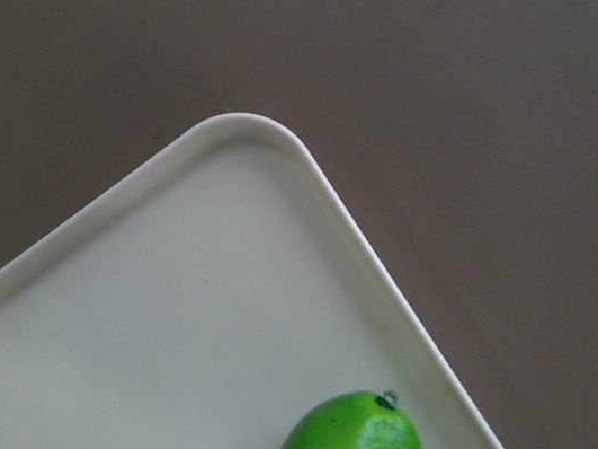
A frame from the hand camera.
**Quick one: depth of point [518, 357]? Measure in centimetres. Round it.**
21 centimetres.

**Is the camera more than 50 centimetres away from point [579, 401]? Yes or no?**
No.

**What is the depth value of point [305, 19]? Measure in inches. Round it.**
8 inches.

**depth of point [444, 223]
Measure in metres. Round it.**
0.21 metres.

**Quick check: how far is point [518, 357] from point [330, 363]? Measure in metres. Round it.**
0.07 metres.

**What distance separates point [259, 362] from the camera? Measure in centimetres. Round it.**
22 centimetres.

